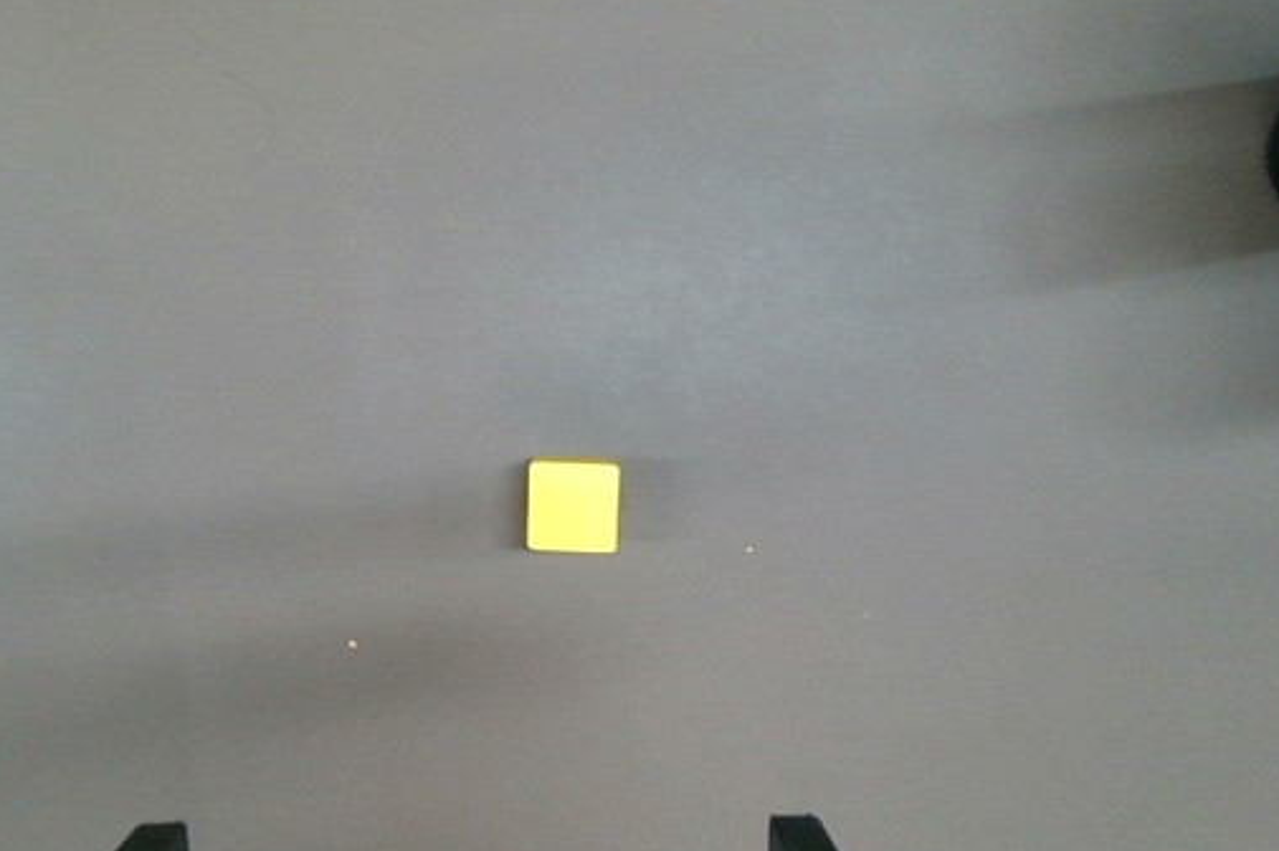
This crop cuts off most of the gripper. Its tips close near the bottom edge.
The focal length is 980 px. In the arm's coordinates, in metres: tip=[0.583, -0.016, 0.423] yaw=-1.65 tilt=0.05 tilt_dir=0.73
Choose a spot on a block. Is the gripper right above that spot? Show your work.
Block: at (573, 507)
Going straight down, the gripper lands at: (544, 531)
Offset right in the image ≈ 0.016 m
Offset up in the image ≈ 0.013 m
Image right, in the arm's axes = (cos(yaw), sin(yaw)) = (cos(-1.65), sin(-1.65)) = (-0.079, -0.997)
Image up, in the arm's axes = (-sin(yaw), cos(yaw)) = (0.997, -0.079)
Move = offset right × image right + offset up × image up = 0.016 × (-0.079, -0.997) + 0.013 × (0.997, -0.079) = (0.012, -0.017) m
Target = tip + move = (0.583, -0.016) + (0.012, -0.017) = (0.595, -0.033) m
Length of the move = √(0.012² + (-0.017)²) = 0.021 m
Lined up (within 0.02 m)? 0.021 ≥ 0.02, so no
